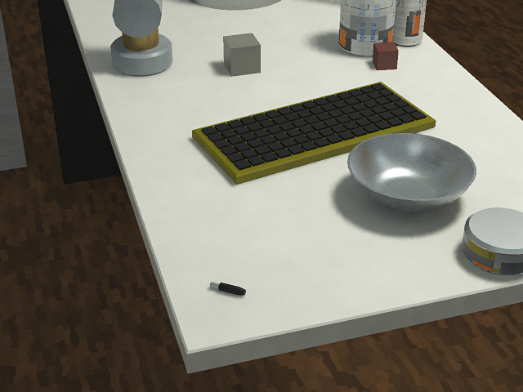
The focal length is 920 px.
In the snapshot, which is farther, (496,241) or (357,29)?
(357,29)

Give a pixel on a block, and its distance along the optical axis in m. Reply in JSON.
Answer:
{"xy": [242, 54], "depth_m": 1.354}

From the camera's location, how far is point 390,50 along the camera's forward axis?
1.372 metres

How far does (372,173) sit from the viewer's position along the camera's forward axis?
1.120 m

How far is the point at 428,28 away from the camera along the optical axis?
3858mm

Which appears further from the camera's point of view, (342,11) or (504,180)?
(342,11)

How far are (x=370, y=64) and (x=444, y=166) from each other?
331 millimetres

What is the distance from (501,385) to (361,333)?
4.355 ft

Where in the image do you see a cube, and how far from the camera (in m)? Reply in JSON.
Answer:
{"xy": [385, 55], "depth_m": 1.374}

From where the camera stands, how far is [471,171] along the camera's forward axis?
1072 mm

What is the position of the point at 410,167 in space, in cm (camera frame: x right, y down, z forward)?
(18.5, -3.6, 113.6)

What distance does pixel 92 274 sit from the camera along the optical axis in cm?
248.8

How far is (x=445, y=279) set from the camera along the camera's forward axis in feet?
3.182

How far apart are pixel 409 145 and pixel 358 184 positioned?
0.401ft

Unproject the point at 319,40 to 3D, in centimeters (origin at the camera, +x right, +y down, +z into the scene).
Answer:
(9.3, -25.1, 147.7)

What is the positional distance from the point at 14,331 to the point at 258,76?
1231 millimetres

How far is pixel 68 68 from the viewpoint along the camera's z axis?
2658 millimetres

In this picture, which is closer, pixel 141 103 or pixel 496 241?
pixel 496 241

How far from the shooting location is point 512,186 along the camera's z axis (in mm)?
1119
